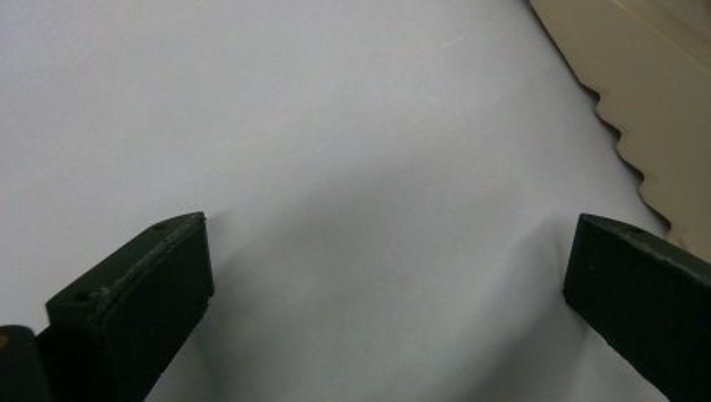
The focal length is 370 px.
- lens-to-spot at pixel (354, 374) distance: 95 mm
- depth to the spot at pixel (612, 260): 78 mm
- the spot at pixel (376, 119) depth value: 127 mm
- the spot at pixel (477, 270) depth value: 106 mm
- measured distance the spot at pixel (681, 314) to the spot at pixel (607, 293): 15 mm
